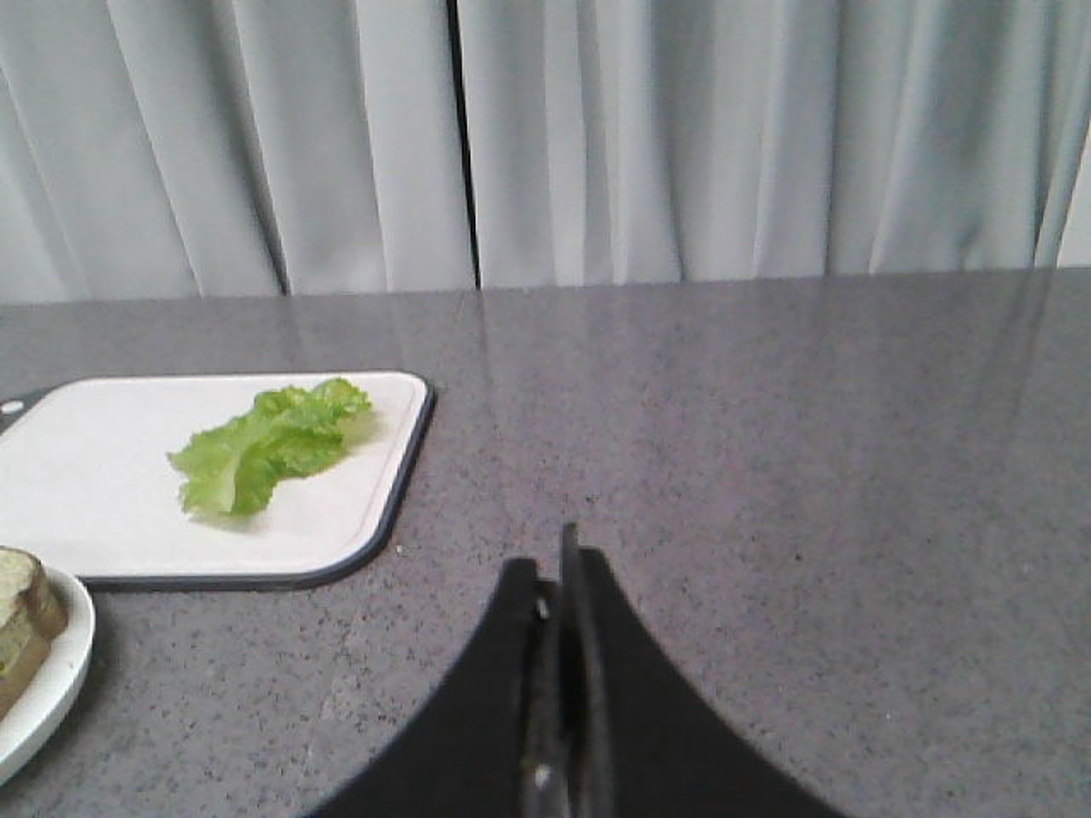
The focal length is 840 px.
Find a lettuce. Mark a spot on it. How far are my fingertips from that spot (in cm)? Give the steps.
Where the fingertips would meet: pixel (561, 619), depth ≈ 11.7 cm
Lettuce: pixel (271, 447), depth ≈ 55.3 cm
Forward = object depth - fingertip depth = 55.3 - 11.7 = 43.6 cm
Right of the fingertips ≈ -17.9 cm
Down from the fingertips ≈ 0.6 cm
Total distance = sqrt(forward^2 + right^2 + down^2) = sqrt(43.6^2 + (-17.9)^2 + 0.6^2) = 47.1 cm
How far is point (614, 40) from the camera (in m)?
0.701
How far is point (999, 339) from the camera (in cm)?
67.3
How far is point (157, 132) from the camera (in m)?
0.755
